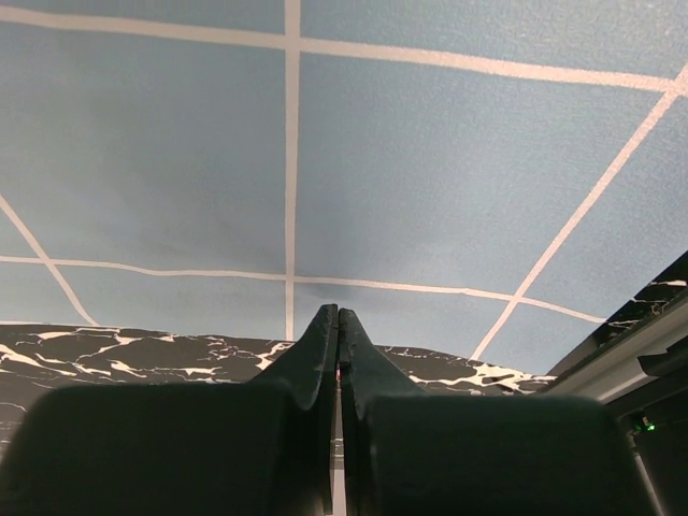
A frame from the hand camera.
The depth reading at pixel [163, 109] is 0.10 metres.
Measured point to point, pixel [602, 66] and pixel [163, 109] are 0.10 metres apart.
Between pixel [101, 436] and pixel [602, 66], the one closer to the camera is pixel [101, 436].
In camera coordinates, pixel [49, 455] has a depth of 0.03 metres.
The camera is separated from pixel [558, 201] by 0.12 metres.
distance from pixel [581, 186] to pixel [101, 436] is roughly 0.12 metres
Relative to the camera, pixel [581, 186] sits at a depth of 0.12 metres.
